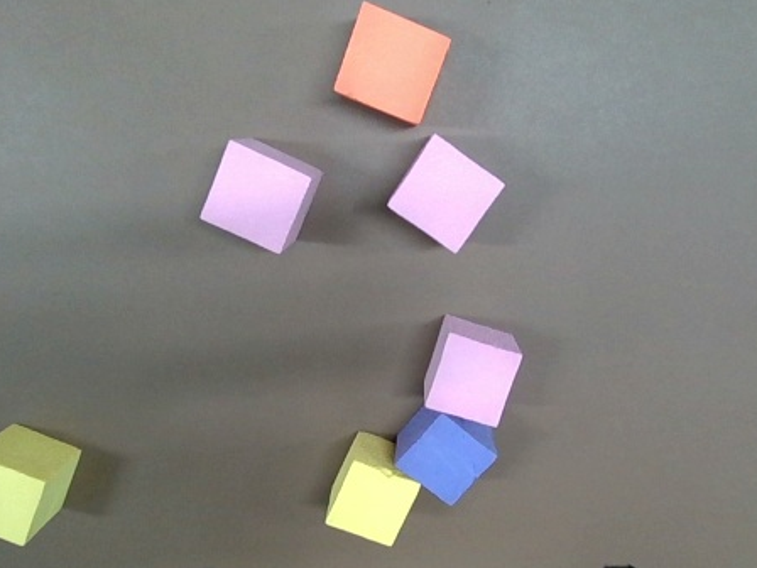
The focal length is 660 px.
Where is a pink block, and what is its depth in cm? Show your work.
Pixel: (261, 193)
Edge pixels: (216, 174), (305, 214)
Apparent span = √((305 − 216)² + (214 − 174)²) = 98 px
Real span ≈ 6.4 cm
Depth = focal length × real span / apparent span = 660 × 6.4 / 98 = 43.1 cm
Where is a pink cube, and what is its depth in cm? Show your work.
Pixel: (475, 362)
Edge pixels: (458, 416), (486, 327)
Apparent span = √((486 − 458)² + (416 − 327)²) = 93 px
Real span ≈ 7.5 cm
Depth = focal length × real span / apparent span = 660 × 7.5 / 93 = 53.2 cm
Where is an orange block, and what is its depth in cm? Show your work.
Pixel: (392, 60)
Edge pixels: (348, 46), (435, 81)
Apparent span = √((435 − 348)² + (81 − 46)²) = 94 px
Real span ≈ 6.0 cm
Depth = focal length × real span / apparent span = 660 × 6.0 / 94 = 42.1 cm
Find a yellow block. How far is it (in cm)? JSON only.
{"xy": [17, 477], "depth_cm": 49.8}
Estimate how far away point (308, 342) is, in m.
0.544
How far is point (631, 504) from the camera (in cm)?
60.2
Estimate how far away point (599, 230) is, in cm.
52.8
